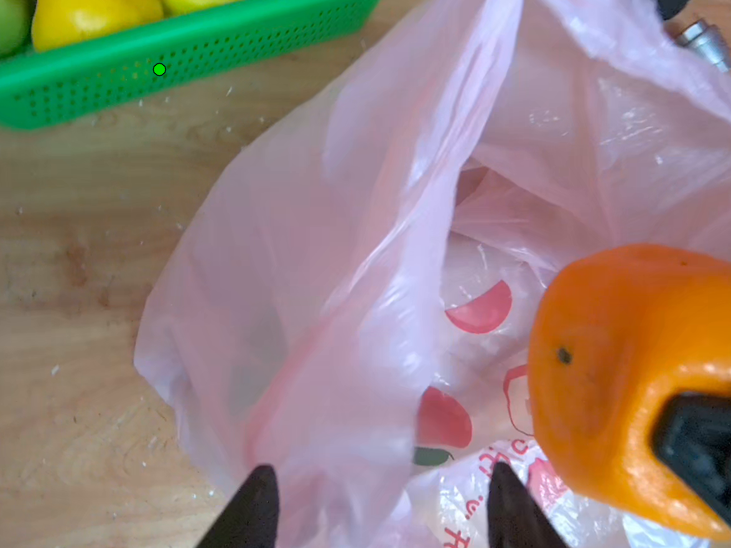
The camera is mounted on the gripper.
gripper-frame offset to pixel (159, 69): 143 millimetres to the left, 61 millimetres up, 240 millimetres forward.
